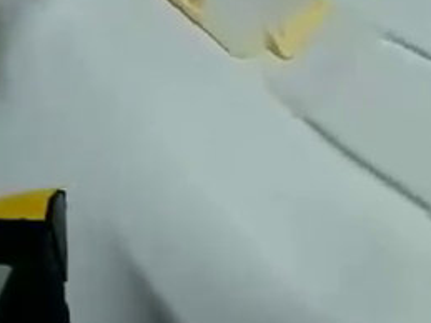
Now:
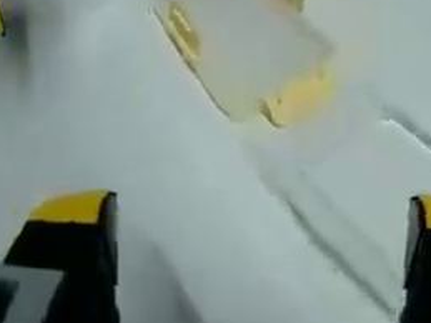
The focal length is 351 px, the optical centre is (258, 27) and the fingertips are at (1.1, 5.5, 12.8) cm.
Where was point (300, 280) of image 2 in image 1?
[333, 193]
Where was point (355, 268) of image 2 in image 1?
[384, 172]
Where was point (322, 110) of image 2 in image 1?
[323, 39]
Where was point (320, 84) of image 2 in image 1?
[319, 17]
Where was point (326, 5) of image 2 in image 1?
out of view
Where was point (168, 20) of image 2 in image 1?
out of view
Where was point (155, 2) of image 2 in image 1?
out of view
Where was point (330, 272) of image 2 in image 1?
[362, 179]
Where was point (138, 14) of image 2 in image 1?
out of view
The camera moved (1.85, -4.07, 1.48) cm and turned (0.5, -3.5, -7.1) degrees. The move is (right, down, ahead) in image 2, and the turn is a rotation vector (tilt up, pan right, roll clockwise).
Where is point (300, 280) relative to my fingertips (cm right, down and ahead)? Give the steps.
In image 1: (333, 193)
Lens distortion: too large to triangulate
Depth: about 15.6 cm
Right of the camera: about 2.3 cm
Down from the camera: about 13.9 cm
Offset = (right, down, depth) - fingertips = (2.3, 13.9, 15.6) - (1.1, 5.5, 12.8) = (1.2, 8.4, 2.8) cm
If I closed now, would that point be between the fingertips? no
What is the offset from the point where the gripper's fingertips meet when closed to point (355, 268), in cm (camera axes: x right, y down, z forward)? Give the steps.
In image 1: (384, 172)
Lens distortion: too large to triangulate
Depth: about 16.0 cm
Right of the camera: about 5.5 cm
Down from the camera: about 13.7 cm
Offset = (right, down, depth) - fingertips = (5.5, 13.7, 16.0) - (1.1, 5.5, 12.8) = (4.4, 8.2, 3.2) cm
If I closed now, would that point be between the fingertips? no
